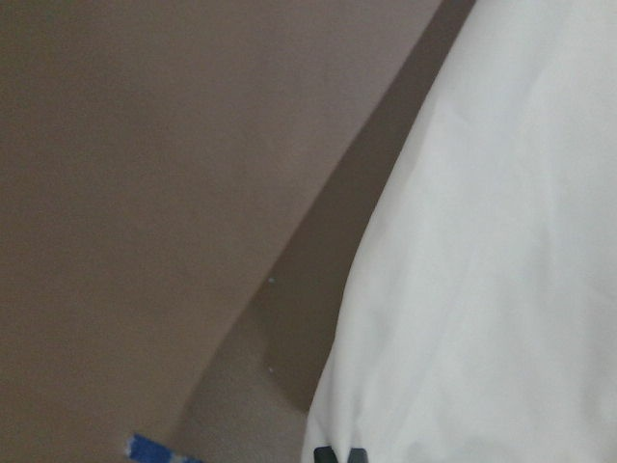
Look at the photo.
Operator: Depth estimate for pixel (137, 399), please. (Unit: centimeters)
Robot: Somewhere near 17 cm.
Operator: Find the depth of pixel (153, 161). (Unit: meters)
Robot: It's roughly 0.16 m from the lens.
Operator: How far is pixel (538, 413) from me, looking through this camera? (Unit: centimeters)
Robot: Depth: 22 cm.
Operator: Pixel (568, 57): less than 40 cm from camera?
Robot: yes
